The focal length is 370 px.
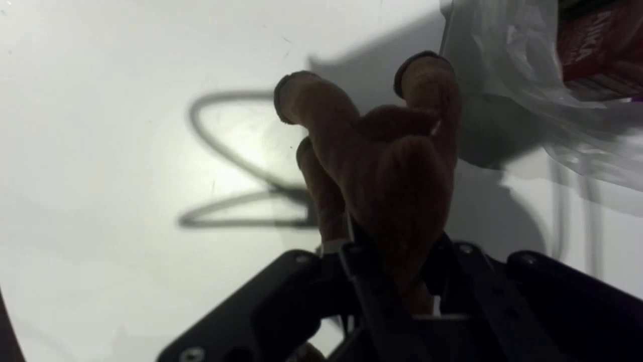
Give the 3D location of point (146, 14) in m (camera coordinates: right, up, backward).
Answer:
(-0.115, 0.111, -0.241)

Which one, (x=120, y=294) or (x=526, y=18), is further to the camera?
(x=120, y=294)

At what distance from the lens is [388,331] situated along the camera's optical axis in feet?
0.266

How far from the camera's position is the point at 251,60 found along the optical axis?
0.250 metres

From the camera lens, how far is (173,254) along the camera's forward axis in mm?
263

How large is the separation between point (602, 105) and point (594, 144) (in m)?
0.033

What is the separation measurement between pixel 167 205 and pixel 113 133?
0.197 feet

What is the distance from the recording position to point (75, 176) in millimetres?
253

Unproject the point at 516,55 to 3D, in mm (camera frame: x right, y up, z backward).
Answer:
(112, 74, -213)

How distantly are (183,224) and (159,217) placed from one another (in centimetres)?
1.7

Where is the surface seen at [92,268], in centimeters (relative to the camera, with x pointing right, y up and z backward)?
(-16.5, -6.0, -26.3)

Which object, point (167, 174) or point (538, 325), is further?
point (167, 174)

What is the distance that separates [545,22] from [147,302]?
322 mm

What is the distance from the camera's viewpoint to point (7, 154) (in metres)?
0.248

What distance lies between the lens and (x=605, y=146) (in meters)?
0.224

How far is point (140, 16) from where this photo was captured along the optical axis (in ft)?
0.792

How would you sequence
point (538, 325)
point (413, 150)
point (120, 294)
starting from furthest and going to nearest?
point (120, 294) > point (413, 150) > point (538, 325)

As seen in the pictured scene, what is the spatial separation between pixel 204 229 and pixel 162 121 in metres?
0.079

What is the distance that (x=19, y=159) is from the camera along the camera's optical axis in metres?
0.249

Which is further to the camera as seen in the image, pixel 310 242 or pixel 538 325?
pixel 310 242

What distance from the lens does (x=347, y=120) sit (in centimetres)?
16.4

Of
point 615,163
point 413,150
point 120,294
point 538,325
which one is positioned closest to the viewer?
point 538,325
